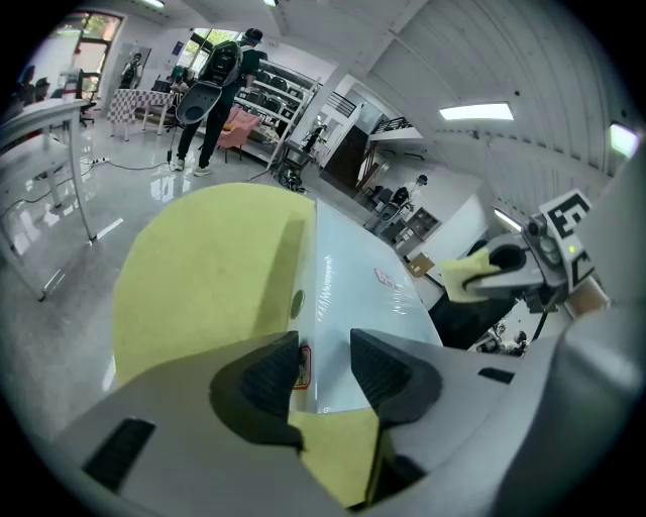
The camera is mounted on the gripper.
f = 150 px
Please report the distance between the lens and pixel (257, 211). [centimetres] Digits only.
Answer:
25
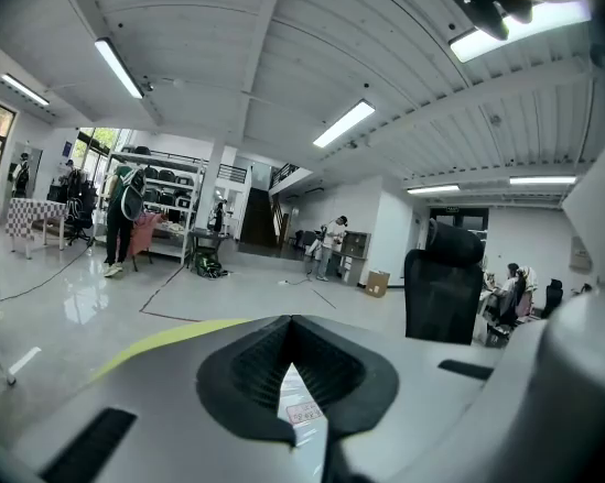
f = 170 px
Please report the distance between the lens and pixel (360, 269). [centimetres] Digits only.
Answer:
372
